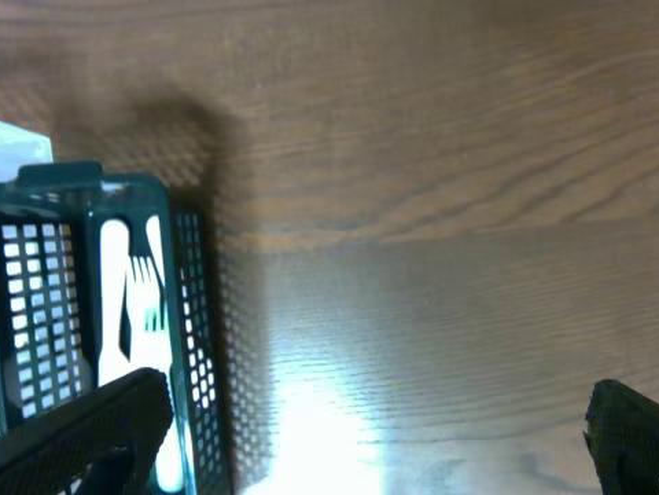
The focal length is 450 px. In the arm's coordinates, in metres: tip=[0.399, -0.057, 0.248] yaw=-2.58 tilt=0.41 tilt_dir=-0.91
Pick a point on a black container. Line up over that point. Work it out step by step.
Black container: pixel (41, 213)
Going straight down, the gripper lands at: (391, 281)
Error right in the image: about -0.252 m
Error up in the image: about 0.051 m
Image right, in the arm's axes = (cos(yaw), sin(yaw)) = (cos(-2.58), sin(-2.58)) = (-0.846, -0.533)
Image up, in the arm's axes = (-sin(yaw), cos(yaw)) = (0.533, -0.846)
Move = error right * image right + error up * image up = -0.252 * (-0.846, -0.533) + 0.051 * (0.533, -0.846) = (0.240, 0.091) m
Goal = tip + move = (0.399, -0.057) + (0.240, 0.091) = (0.639, 0.034) m
Distance to move = sqrt(0.240^2 + 0.091^2) = 0.257 m
Lined up before moving (within 0.02 m)? 0.257 >= 0.02, so no
